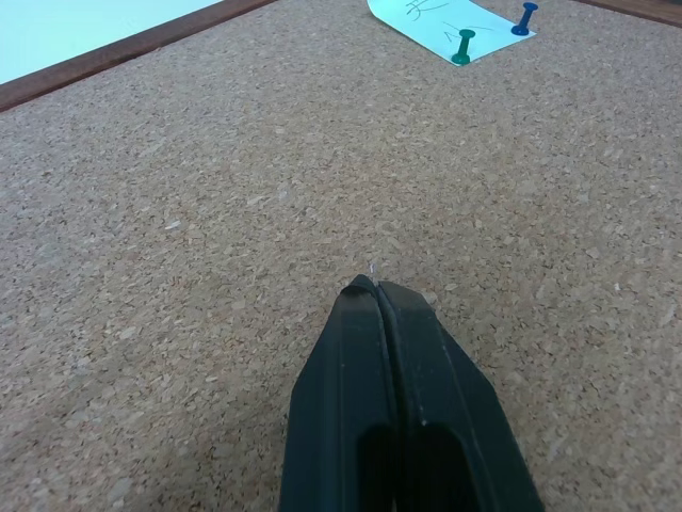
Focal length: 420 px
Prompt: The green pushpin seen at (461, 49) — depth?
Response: 17.5 cm

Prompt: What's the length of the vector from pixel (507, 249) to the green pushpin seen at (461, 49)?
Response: 10.6 cm

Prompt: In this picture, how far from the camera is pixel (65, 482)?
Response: 8.2 cm

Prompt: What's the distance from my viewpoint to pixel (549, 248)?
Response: 11.4 cm

